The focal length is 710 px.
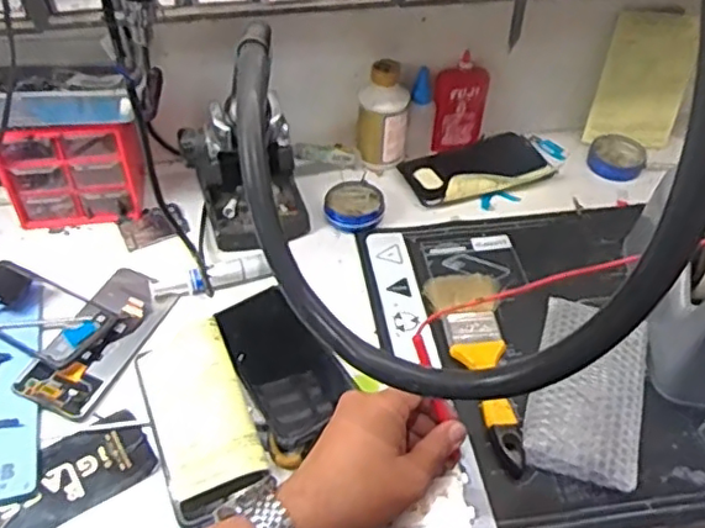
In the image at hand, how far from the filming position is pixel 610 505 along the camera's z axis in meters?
0.545

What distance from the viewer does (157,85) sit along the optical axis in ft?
2.276

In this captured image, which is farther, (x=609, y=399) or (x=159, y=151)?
(x=159, y=151)

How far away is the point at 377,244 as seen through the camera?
0.723 meters

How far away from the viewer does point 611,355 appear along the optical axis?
2.012 feet

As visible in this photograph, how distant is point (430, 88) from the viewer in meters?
0.768

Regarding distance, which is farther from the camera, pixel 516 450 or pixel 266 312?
pixel 266 312

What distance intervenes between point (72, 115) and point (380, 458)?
16.71 inches

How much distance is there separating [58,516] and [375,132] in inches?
18.84

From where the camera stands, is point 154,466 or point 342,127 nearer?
point 154,466

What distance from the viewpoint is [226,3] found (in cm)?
57.5

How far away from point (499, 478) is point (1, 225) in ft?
1.838

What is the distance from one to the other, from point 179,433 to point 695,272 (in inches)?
17.60

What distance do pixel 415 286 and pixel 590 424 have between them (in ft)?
0.665

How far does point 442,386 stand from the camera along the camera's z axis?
1.266 ft

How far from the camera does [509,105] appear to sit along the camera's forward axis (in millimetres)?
814

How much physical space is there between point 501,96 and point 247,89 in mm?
434

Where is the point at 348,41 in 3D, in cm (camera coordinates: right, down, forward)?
(-0.4, -23.7, 75.6)

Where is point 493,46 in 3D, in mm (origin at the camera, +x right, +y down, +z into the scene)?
(149, -232, 759)

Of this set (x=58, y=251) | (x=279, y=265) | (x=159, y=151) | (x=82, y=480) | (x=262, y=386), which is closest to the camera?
(x=279, y=265)

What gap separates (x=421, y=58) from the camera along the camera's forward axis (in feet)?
2.484

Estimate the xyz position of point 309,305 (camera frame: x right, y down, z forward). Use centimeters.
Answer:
(-2.5, 2.4, 41.4)

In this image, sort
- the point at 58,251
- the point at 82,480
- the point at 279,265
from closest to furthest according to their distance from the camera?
the point at 279,265, the point at 82,480, the point at 58,251
